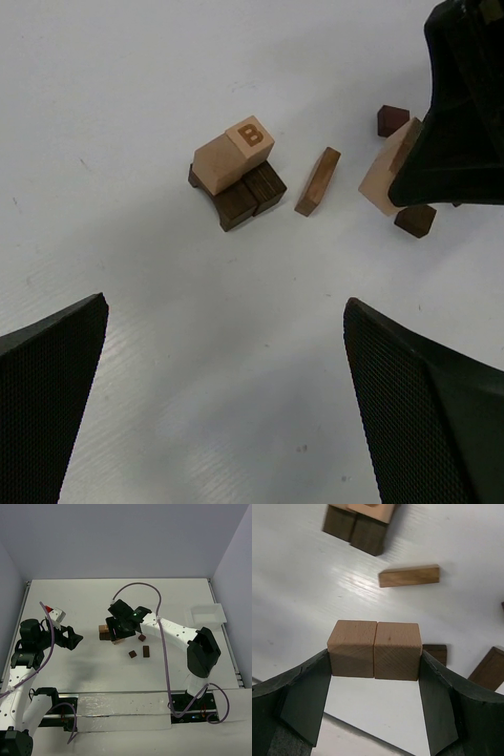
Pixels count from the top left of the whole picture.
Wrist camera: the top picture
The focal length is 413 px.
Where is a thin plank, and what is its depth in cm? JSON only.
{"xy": [317, 180], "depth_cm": 36.2}
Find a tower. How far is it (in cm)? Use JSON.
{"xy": [238, 175], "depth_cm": 33.6}
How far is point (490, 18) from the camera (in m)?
0.165
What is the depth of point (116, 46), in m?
0.400
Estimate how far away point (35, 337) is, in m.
0.101
